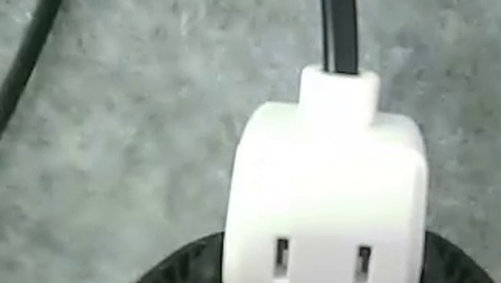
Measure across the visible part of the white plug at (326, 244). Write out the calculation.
Physical size ≈ 3.2 cm
Edges: (226, 236), (420, 253)
Apparent size = √((420 − 226)² + (253 − 236)²) = 195 px
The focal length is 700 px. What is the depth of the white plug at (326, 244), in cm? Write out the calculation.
Depth = focal length × physical size / apparent size = 700 × 3.2 / 195 = 11.5 cm
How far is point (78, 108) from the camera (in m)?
0.153
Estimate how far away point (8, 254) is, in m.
0.159
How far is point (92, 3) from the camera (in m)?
0.149
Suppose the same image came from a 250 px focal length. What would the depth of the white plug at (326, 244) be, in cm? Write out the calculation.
Depth = focal length × physical size / apparent size = 250 × 3.2 / 195 = 4.1 cm
